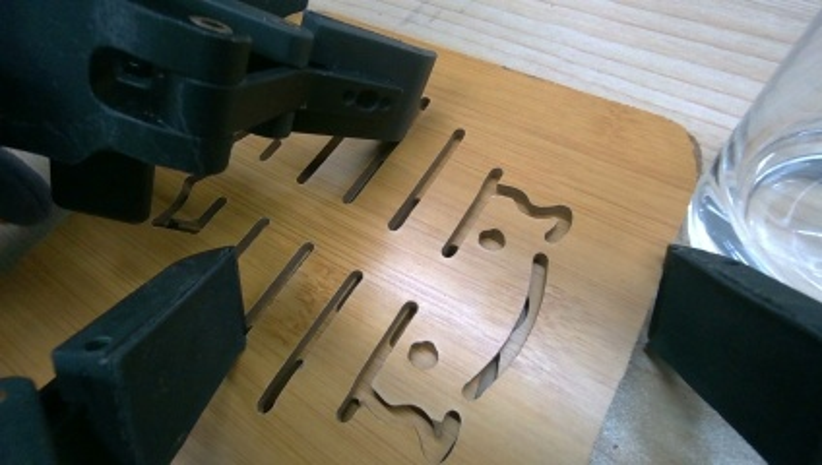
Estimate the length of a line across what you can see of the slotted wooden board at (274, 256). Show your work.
True size ≈ 15.1 cm
Edges: (26, 256), (662, 256)
Size in pixels = 662 - 26 = 636 px
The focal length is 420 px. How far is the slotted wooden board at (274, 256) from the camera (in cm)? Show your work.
Distance from the camera = focal length * true size / size in pixels = 420 * 15.1 / 636 = 10.0 cm
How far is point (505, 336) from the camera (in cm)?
9.1
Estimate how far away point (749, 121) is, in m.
0.121
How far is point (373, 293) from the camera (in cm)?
9.0
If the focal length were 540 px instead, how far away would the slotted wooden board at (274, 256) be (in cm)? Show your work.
Distance from the camera = focal length * true size / size in pixels = 540 * 15.1 / 636 = 12.8 cm
